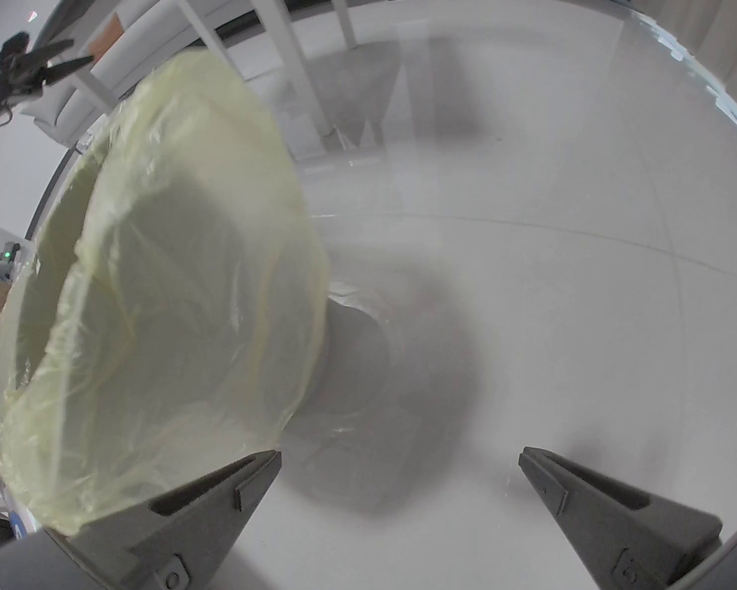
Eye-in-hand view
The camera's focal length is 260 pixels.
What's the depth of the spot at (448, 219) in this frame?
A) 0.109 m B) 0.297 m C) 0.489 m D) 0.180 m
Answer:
B) 0.297 m
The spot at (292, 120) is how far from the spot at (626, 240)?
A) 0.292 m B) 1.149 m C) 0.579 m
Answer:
C) 0.579 m
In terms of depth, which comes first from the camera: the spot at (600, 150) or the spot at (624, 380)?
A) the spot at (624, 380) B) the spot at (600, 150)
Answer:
A) the spot at (624, 380)
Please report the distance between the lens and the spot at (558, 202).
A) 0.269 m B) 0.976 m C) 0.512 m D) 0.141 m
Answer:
A) 0.269 m
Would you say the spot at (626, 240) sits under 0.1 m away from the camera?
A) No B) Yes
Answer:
A) No
